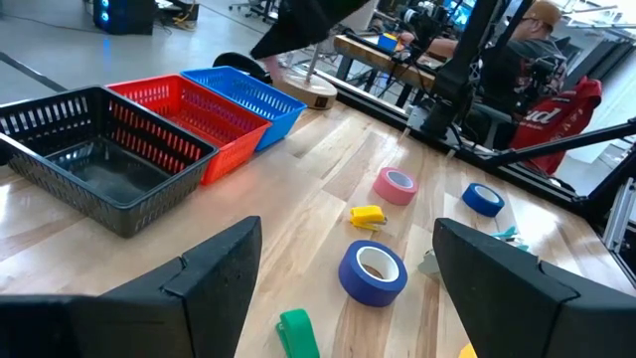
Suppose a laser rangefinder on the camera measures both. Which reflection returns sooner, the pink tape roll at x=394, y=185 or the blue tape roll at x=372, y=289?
the blue tape roll
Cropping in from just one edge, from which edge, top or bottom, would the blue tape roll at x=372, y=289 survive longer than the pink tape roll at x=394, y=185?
top
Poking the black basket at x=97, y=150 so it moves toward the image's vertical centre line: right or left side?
left
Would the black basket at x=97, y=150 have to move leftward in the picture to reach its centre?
no
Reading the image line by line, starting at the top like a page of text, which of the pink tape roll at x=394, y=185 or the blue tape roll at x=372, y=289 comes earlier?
the pink tape roll
